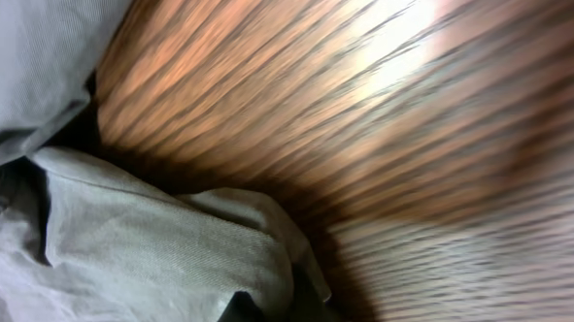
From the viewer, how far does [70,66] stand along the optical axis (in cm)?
12.3

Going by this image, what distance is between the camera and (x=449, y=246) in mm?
90

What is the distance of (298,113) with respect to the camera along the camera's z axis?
0.097 m

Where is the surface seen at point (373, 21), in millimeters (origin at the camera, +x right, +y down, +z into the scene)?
(21, -34, 78)

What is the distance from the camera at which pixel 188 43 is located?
107 mm

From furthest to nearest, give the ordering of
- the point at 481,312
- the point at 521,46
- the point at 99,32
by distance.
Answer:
the point at 99,32 → the point at 481,312 → the point at 521,46

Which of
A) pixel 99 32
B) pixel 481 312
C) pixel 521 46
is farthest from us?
pixel 99 32

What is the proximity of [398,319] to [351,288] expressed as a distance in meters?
0.018

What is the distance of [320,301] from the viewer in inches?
2.63

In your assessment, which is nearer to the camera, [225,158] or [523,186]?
[523,186]

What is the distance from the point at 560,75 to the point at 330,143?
53mm

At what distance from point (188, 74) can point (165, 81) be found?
13mm

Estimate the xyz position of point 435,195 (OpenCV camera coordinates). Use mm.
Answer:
(40, 9, 86)

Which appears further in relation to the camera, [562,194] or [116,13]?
[116,13]

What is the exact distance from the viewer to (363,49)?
0.266 ft

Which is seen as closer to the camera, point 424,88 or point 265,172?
point 424,88

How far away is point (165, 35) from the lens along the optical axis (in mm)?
110

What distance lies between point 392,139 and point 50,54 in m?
0.132

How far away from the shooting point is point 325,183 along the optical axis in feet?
0.333

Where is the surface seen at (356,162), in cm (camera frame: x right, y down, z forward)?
(2.1, 0.0, 9.4)

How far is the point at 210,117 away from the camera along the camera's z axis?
0.115 metres

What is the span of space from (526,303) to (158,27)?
141mm

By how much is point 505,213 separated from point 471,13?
0.049 m
